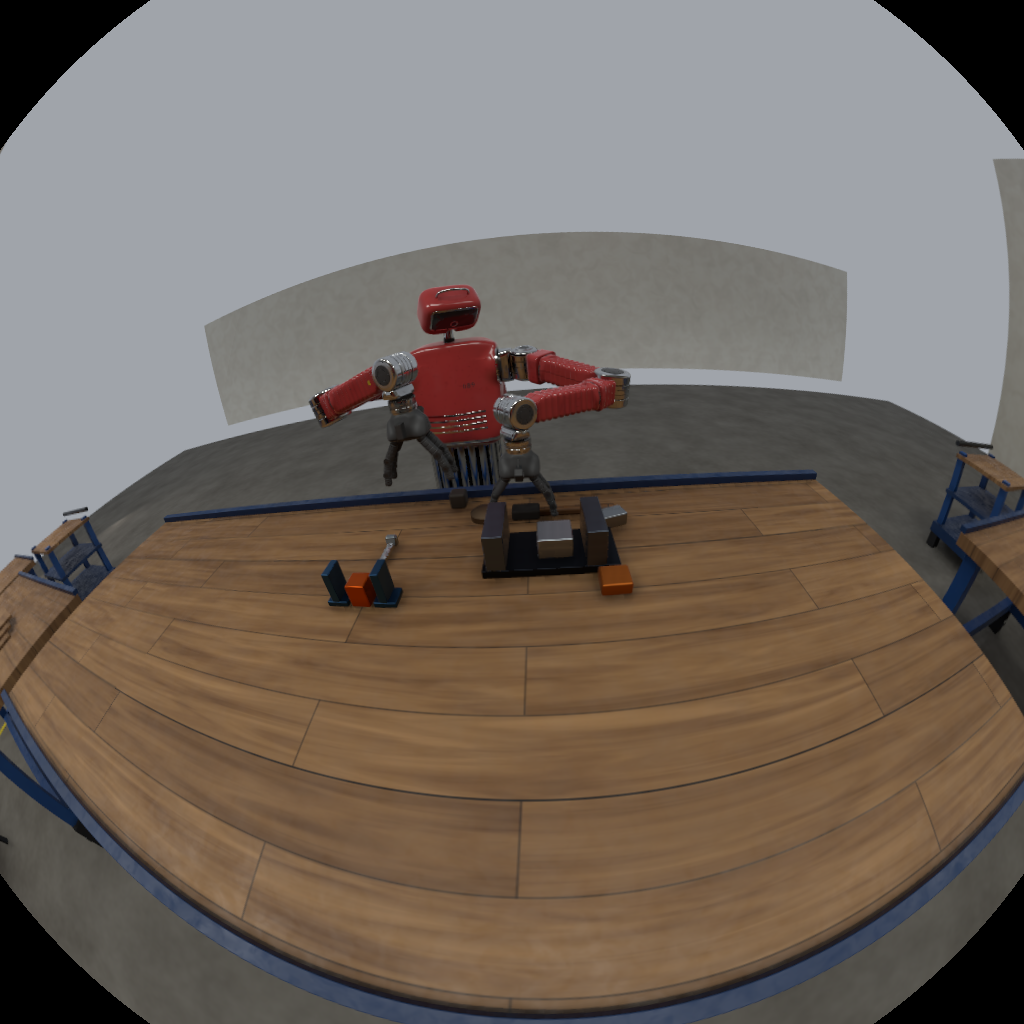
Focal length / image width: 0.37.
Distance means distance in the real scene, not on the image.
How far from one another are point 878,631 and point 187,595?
1618 millimetres

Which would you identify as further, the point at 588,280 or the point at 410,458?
the point at 588,280

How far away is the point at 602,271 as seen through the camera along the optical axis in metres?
6.89

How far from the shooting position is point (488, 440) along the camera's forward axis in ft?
4.08

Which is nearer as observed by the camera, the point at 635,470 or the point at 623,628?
the point at 623,628

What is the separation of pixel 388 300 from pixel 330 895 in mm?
9247

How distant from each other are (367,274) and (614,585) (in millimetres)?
9173

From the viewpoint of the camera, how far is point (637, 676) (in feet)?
1.68

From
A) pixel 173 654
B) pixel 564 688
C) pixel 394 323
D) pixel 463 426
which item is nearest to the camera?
pixel 564 688

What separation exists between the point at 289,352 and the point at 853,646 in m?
10.73

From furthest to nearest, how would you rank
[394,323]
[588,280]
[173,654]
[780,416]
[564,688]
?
[394,323]
[588,280]
[780,416]
[173,654]
[564,688]

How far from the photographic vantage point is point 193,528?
1115mm

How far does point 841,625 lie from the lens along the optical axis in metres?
0.49

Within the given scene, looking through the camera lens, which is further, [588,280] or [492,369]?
[588,280]

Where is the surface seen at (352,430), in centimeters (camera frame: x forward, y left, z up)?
(541.2, 247.1, 126.3)

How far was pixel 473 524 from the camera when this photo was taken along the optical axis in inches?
37.26

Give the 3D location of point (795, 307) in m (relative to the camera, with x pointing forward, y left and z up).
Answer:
(6.634, -7.137, 5.148)

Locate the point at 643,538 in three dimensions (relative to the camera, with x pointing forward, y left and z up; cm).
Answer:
(81.9, -29.7, -6.0)

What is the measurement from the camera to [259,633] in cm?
64.0

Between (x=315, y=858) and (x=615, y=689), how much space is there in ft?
1.58

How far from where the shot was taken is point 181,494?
13.601 feet

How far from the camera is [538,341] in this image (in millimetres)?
7787

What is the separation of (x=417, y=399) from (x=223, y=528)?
0.85m
